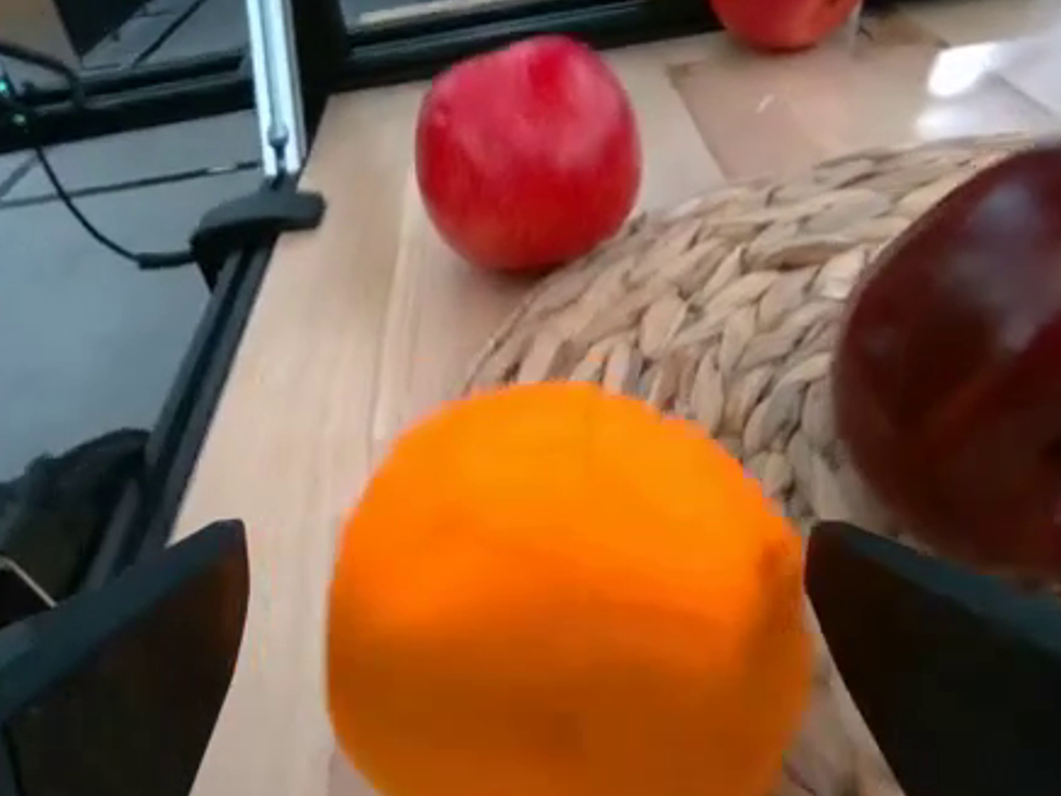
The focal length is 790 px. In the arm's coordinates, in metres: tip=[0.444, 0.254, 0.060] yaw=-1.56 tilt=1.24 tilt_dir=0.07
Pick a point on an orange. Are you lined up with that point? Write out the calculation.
Orange: pixel (559, 617)
Spot straight below the gripper: (544, 545)
Error right in the picture ≈ 0.001 m
Error up in the picture ≈ -0.017 m
Picture right, in the arm's axes = (cos(yaw), sin(yaw)) = (cos(-1.56), sin(-1.56)) = (0.011, -1.000)
Picture up, in the arm's axes = (-sin(yaw), cos(yaw)) = (1.000, 0.011)
Move = error right × picture right + error up × picture up = 0.001 × (0.011, -1.000) + (-0.017) × (1.000, 0.011) = (-0.017, -0.001) m
Target = tip + move = (0.444, 0.254) + (-0.017, -0.001) = (0.427, 0.253) m
Distance to move = √((-0.017)² + (-0.001)²) = 0.017 m
Lined up (within 0.02 m)? 0.017 < 0.02, so yes
